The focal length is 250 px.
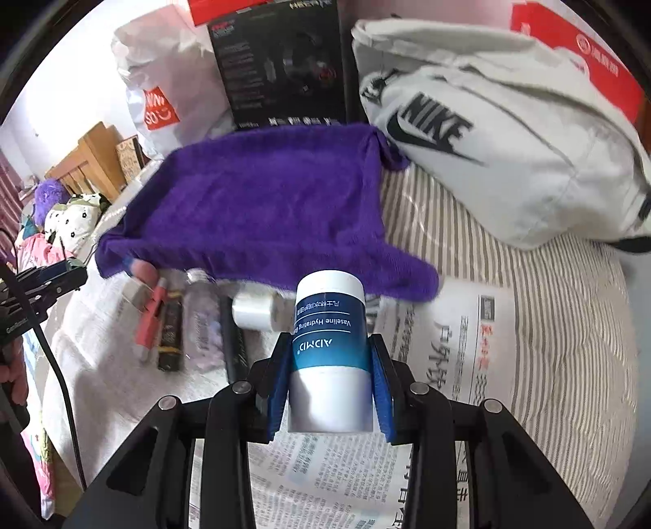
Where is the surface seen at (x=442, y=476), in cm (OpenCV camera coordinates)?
(2.6, 4.7, 4.1)

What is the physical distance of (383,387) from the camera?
80mm

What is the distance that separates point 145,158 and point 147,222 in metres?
0.582

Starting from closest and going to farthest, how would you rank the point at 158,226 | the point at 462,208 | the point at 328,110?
the point at 462,208 < the point at 158,226 < the point at 328,110

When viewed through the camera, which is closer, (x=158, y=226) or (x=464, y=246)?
(x=464, y=246)

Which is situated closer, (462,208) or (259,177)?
(462,208)

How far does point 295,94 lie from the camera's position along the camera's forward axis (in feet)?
1.009

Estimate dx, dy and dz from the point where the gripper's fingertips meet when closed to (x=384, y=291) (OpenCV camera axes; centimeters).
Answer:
(4.0, -2.5, 6.1)

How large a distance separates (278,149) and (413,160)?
0.181 m

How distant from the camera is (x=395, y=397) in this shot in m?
0.072

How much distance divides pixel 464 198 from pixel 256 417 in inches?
10.22

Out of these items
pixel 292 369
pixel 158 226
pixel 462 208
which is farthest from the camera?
pixel 158 226

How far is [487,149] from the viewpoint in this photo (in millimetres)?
166

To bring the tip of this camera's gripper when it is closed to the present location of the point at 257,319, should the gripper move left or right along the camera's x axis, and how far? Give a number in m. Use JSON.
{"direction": "left", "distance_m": 0.053}

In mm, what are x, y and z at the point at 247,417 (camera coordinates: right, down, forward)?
(-26, 43, 65)

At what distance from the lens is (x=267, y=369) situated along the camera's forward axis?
8.7 cm

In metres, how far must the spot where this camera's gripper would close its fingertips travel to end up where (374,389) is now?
0.041

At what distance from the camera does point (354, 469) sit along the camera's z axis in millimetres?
128

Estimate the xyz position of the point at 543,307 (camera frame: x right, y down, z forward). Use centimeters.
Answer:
(20.0, 2.9, 17.2)

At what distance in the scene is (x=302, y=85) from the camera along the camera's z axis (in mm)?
292

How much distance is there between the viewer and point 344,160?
0.289 metres

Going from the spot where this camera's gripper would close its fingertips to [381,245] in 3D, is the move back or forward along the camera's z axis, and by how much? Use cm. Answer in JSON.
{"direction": "forward", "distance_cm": 4.2}

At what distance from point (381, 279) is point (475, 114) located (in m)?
0.178

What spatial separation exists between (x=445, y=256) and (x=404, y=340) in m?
0.090

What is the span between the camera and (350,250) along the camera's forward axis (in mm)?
176

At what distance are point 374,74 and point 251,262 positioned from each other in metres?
0.302
